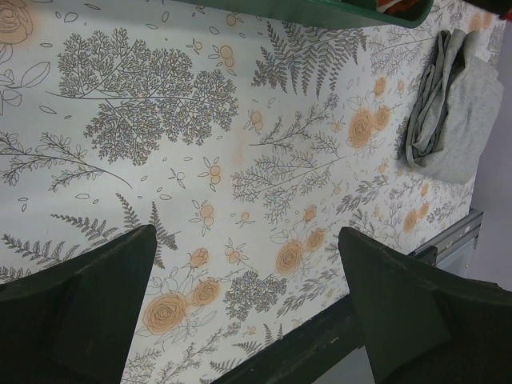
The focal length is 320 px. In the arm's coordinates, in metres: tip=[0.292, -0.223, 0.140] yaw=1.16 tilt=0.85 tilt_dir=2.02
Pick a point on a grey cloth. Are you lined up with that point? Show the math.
Grey cloth: pixel (456, 110)
Where the gripper would land if lowered vertically: (154, 183)
Offset right in the picture ≈ 0.405 m
Offset up in the picture ≈ 0.057 m
Picture right, in the arm's axes = (cos(yaw), sin(yaw)) = (cos(1.16), sin(1.16)) = (0.399, 0.917)
Picture up, in the arm's axes = (-sin(yaw), cos(yaw)) = (-0.917, 0.399)
Move = offset right × picture right + offset up × picture up = 0.405 × (0.399, 0.917) + 0.057 × (-0.917, 0.399) = (0.109, 0.394) m
Goal = tip + move = (0.292, -0.223) + (0.109, 0.394) = (0.401, 0.171) m
Length of the move = √(0.109² + 0.394²) = 0.409 m
Lined up (within 0.02 m)? 0.409 ≥ 0.02, so no
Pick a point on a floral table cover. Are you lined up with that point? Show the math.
Floral table cover: pixel (244, 134)
Where the gripper would land if lowered vertically: (154, 183)
Offset right in the picture ≈ 0.083 m
Offset up in the picture ≈ 0.035 m
Picture right, in the arm's axes = (cos(yaw), sin(yaw)) = (cos(1.16), sin(1.16)) = (0.399, 0.917)
Picture up, in the arm's axes = (-sin(yaw), cos(yaw)) = (-0.917, 0.399)
Move = offset right × picture right + offset up × picture up = 0.083 × (0.399, 0.917) + 0.035 × (-0.917, 0.399) = (0.001, 0.090) m
Goal = tip + move = (0.292, -0.223) + (0.001, 0.090) = (0.293, -0.133) m
Length of the move = √(0.001² + 0.090²) = 0.090 m
Lined up (within 0.02 m)? 0.090 ≥ 0.02, so no
